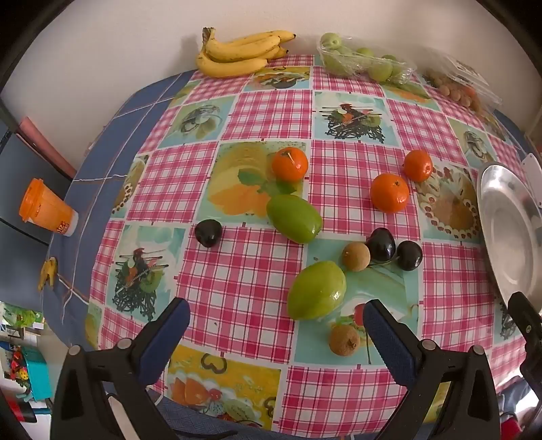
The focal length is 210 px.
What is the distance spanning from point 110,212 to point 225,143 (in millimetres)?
209

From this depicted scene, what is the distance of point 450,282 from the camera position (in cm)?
15.1

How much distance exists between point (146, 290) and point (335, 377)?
209 mm

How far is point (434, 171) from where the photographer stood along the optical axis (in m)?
0.195

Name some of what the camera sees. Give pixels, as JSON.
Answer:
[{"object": "orange-lidded cup", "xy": [46, 212]}]

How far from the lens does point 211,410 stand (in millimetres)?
141

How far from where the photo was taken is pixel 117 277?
0.675 feet

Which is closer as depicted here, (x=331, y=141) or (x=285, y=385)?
(x=285, y=385)

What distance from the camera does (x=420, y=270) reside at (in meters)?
0.163

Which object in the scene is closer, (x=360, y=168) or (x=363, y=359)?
(x=363, y=359)

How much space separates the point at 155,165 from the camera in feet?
0.861

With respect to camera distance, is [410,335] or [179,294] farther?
[179,294]

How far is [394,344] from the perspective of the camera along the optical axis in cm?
6.8

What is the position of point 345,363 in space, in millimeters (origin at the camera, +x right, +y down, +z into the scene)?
(60, 106, 145)

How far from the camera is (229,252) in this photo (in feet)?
0.648

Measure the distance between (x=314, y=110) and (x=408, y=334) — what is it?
0.288 meters

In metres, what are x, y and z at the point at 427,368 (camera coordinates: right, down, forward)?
(0.054, 0.046, 0.048)

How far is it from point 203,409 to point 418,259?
0.246 meters
